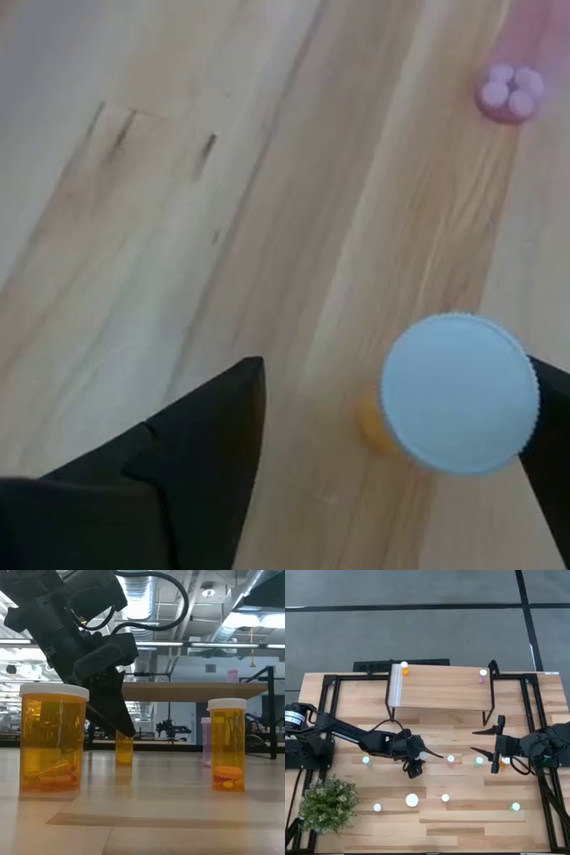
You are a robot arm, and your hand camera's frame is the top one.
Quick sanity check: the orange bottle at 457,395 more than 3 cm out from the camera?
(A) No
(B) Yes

(B)

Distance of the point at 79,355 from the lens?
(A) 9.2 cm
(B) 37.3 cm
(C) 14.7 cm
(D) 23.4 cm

(C)

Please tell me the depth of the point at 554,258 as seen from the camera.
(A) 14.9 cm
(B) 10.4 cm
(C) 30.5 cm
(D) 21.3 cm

(A)

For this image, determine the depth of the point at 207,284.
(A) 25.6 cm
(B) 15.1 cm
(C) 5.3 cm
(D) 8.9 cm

(B)

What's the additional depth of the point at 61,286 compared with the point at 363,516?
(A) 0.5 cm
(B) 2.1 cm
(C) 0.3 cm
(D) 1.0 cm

(B)

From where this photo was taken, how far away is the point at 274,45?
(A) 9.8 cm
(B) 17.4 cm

(B)

